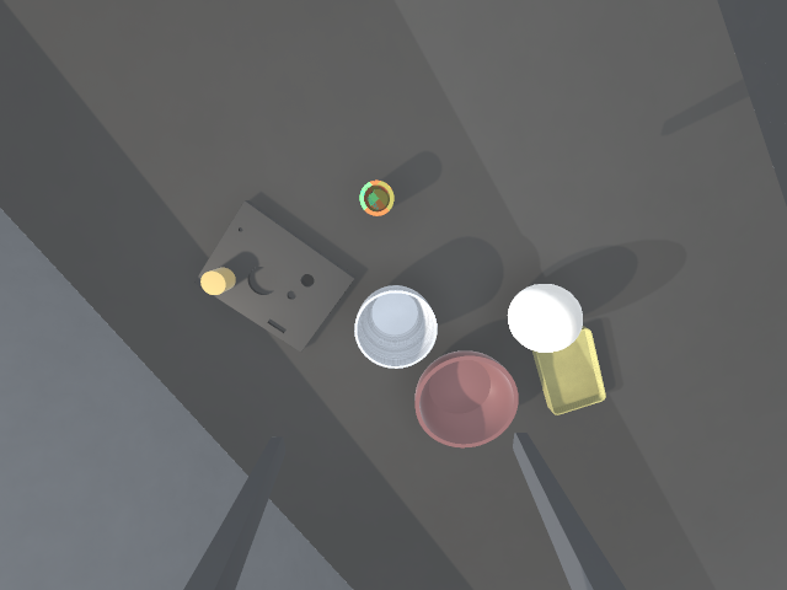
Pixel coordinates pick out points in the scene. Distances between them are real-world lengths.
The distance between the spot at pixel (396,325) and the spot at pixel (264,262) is 14.8 centimetres.
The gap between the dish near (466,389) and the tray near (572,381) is 3.8 centimetres.
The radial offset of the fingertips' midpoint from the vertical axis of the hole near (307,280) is 9.2 centimetres.
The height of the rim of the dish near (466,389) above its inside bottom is 3.4 centimetres.
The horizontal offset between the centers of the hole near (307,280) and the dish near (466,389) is 20.3 centimetres.
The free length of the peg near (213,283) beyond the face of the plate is 2.1 centimetres.
